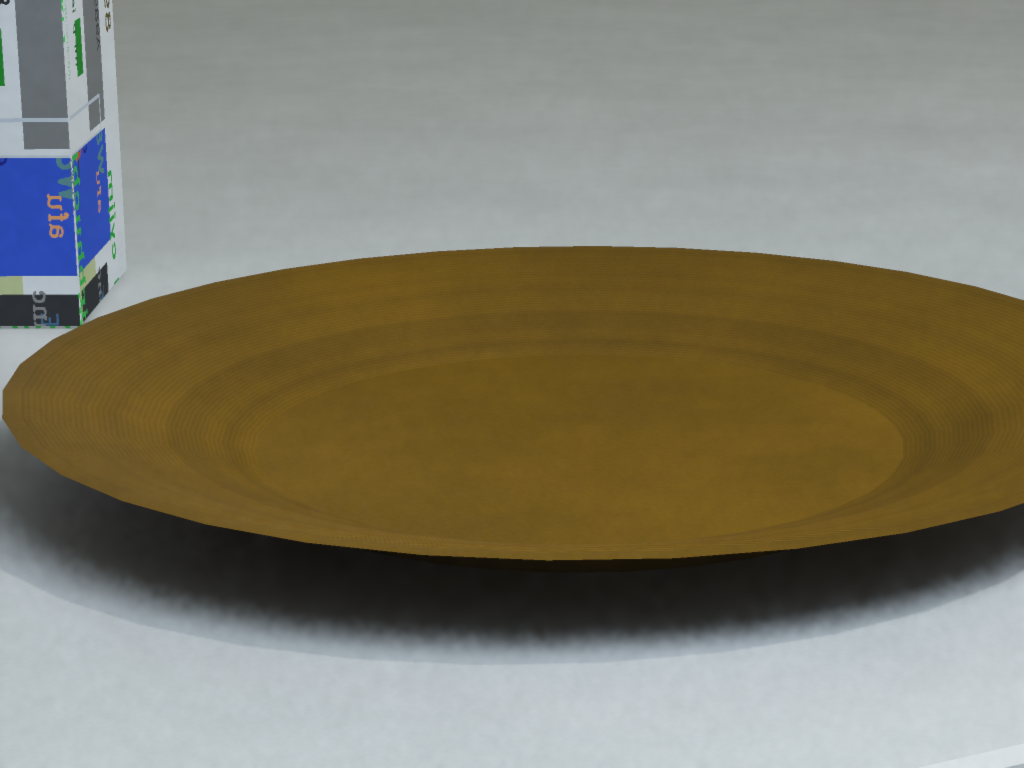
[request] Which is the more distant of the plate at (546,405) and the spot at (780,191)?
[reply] The spot at (780,191)
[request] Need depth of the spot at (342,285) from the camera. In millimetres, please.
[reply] 567 mm
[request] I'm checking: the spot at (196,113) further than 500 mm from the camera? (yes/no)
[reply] Yes
